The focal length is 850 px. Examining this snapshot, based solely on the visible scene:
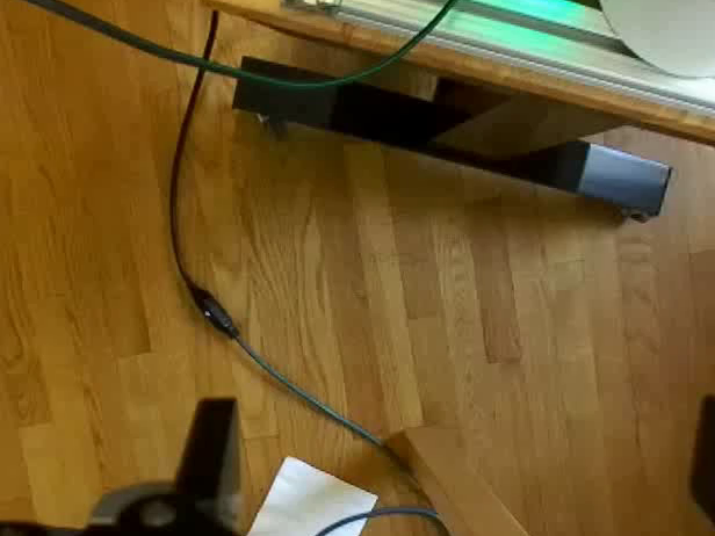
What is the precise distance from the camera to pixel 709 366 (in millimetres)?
1443

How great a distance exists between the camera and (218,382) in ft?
4.297

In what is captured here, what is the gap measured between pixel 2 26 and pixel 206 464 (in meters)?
1.290

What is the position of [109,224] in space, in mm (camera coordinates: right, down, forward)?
(-379, -66, 1284)

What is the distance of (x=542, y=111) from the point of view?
790 mm

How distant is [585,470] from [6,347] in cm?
96.0

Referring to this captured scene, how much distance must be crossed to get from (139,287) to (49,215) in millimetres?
173

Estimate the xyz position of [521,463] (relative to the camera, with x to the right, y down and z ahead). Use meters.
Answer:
(0.272, 0.327, 1.413)

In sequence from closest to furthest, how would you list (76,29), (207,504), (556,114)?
(207,504), (556,114), (76,29)

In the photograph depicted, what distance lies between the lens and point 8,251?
4.166 feet

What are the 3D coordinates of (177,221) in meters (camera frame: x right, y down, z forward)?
(-0.279, -0.072, 1.303)

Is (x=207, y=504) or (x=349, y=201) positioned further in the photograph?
(x=349, y=201)

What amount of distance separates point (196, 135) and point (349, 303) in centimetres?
35.2

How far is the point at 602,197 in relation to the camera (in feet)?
4.143

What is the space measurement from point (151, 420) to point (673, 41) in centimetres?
99.2

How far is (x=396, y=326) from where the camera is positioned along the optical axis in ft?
4.460

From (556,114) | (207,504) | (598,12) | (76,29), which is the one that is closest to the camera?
(207,504)

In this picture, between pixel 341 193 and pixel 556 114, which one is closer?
pixel 556 114

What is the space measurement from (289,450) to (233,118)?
1.719ft

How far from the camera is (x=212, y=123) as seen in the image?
1302mm

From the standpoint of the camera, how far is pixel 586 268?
1401 mm

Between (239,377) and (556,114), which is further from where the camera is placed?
(239,377)

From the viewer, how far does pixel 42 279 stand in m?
1.277
